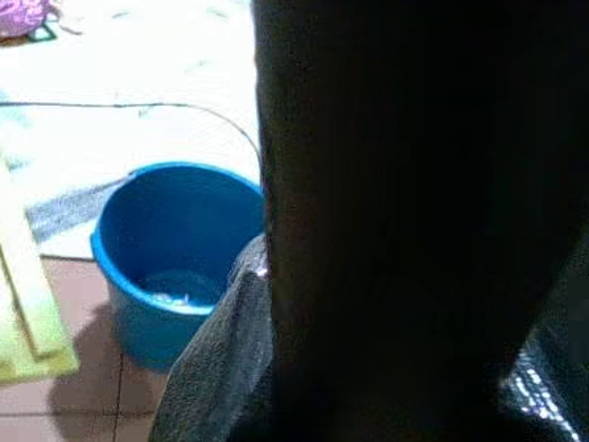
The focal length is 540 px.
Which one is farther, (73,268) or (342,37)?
(73,268)

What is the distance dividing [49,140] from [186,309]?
2.112ft

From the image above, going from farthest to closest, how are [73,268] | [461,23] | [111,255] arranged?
1. [73,268]
2. [111,255]
3. [461,23]

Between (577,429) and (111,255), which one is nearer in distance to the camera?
(577,429)

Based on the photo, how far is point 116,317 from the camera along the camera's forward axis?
827 mm

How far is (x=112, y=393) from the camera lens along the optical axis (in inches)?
33.98

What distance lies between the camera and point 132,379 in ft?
2.902

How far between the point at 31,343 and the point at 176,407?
1.724 feet

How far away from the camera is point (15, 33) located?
1.297 m

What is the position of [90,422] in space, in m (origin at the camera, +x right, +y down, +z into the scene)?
(-0.309, 0.307, 0.829)

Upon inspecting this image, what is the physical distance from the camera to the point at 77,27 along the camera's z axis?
1.432 m

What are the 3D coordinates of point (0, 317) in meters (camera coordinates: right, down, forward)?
(-0.281, 0.092, 0.524)

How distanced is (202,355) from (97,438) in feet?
2.832

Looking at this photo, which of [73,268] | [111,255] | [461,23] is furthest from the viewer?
[73,268]

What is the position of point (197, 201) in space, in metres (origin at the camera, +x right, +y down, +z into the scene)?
(-0.160, -0.033, 0.892)

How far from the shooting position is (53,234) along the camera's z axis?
1.002m

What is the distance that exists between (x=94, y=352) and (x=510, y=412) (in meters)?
0.926

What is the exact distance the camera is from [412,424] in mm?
61

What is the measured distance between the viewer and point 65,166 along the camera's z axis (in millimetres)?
1115

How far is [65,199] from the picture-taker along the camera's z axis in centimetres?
106.0

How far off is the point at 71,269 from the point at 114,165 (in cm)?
27.5

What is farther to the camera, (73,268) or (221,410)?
(73,268)

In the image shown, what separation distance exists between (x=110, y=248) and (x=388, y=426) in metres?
0.785
